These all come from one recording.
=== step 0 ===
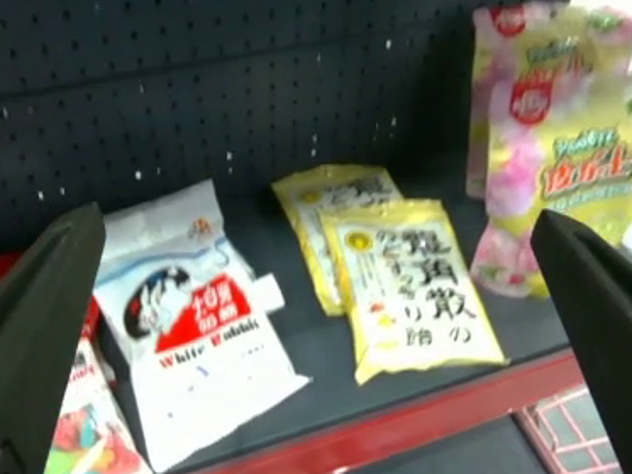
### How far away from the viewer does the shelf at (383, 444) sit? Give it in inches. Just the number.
18.5

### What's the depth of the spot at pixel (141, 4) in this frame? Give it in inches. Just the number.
17.8

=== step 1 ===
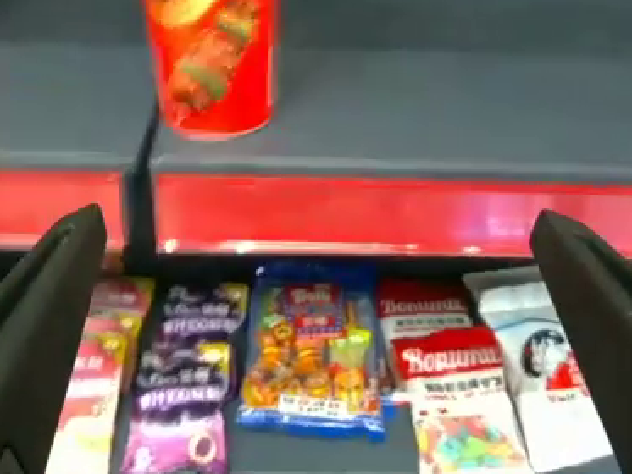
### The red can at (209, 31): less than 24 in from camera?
Yes

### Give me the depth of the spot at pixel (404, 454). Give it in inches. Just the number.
23.8

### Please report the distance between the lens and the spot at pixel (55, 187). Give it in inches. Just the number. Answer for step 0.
20.8

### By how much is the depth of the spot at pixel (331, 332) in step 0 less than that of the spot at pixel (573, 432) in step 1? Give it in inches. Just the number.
5.0

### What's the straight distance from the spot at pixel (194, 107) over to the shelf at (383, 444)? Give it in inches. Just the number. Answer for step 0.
13.8

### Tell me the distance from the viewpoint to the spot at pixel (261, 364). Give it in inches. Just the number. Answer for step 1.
24.8

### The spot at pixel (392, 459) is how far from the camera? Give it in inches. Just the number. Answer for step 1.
23.5

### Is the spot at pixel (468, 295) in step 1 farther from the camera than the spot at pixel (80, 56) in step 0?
Yes

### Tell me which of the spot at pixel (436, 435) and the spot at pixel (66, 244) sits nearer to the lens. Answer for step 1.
spot at pixel (66, 244)

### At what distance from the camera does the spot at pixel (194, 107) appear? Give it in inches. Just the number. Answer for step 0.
20.9

